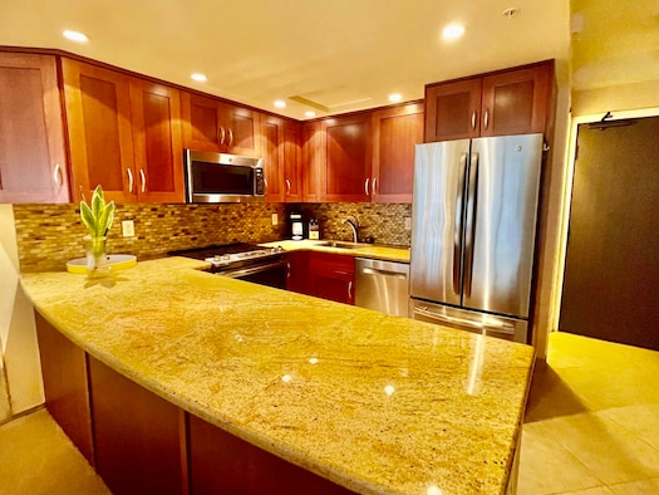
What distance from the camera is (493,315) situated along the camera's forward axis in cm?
224

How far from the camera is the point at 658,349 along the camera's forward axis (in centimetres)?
288

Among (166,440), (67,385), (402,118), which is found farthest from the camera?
(402,118)

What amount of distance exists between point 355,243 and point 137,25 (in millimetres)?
2576

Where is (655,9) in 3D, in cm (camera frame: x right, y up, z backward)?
(194, 141, -183)

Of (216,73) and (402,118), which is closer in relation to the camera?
(216,73)

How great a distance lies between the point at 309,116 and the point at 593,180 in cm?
284

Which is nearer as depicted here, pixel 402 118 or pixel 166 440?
pixel 166 440

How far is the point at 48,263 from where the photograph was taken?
2247 mm

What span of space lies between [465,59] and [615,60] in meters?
1.55

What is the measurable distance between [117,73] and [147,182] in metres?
0.71

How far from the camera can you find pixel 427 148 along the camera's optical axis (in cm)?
238

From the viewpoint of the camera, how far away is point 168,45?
185 cm

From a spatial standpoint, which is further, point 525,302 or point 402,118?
point 402,118

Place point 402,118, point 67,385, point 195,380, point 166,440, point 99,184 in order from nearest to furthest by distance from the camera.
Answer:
point 195,380 < point 166,440 < point 67,385 < point 99,184 < point 402,118

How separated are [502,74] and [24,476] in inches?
144

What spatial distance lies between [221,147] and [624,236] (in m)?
3.73

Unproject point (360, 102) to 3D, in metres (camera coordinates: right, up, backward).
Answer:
(0.29, 1.32, -2.92)

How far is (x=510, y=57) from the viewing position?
1.95 metres

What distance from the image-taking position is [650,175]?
2755mm

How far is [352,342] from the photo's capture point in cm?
107

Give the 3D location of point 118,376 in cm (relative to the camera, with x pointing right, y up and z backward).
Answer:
(-82, -50, -131)

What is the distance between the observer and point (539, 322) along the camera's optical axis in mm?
2496
